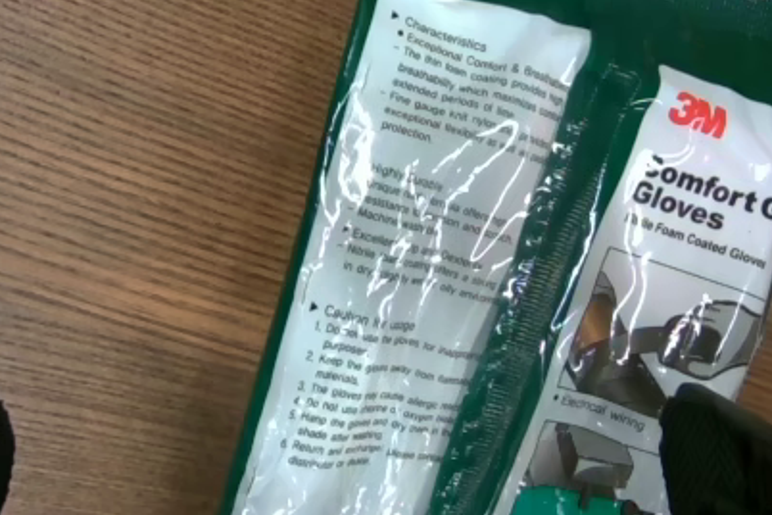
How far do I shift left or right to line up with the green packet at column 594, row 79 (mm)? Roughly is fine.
Right 63 mm

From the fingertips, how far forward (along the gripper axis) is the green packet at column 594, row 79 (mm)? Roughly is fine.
78 mm

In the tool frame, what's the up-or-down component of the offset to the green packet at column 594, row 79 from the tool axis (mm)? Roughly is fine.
Up 33 mm

